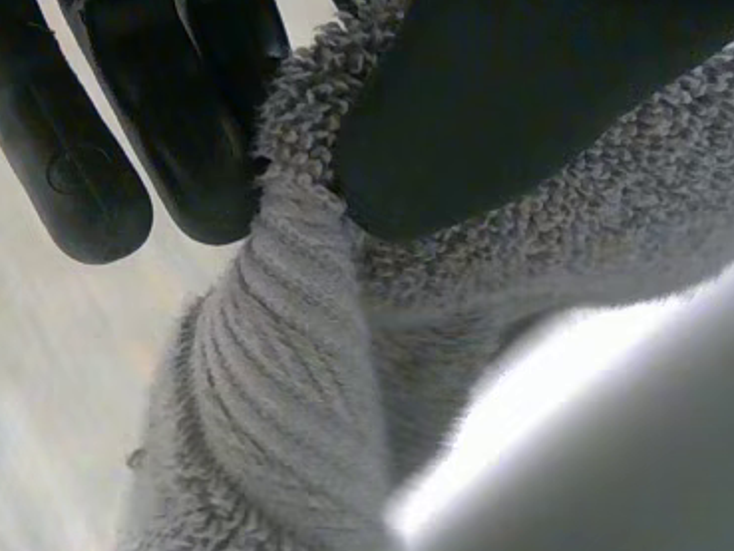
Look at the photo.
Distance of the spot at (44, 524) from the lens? 59.2 centimetres
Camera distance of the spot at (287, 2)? 59.9 centimetres
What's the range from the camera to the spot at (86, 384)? 59.1 centimetres
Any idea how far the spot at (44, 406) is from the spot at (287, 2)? 36.5 centimetres
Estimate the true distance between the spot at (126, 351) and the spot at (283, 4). 29.6 centimetres
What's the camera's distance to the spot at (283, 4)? 59.9 centimetres
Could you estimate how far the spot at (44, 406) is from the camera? 58.7 centimetres
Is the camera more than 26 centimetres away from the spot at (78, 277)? yes
